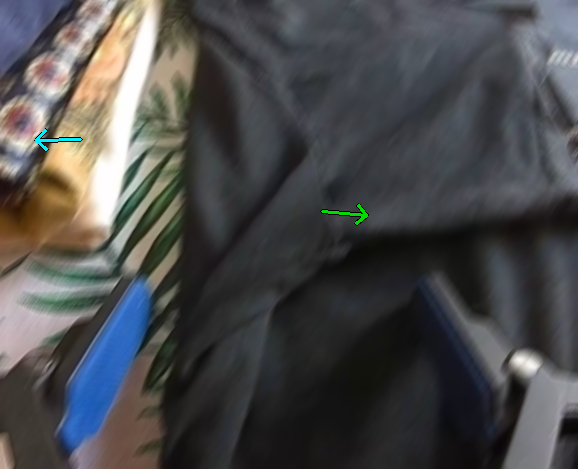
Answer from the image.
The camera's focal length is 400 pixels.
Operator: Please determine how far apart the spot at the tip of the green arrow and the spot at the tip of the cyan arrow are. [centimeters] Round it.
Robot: 11
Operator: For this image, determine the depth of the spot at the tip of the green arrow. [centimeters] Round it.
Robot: 13
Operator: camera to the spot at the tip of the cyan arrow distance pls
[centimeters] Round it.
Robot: 9
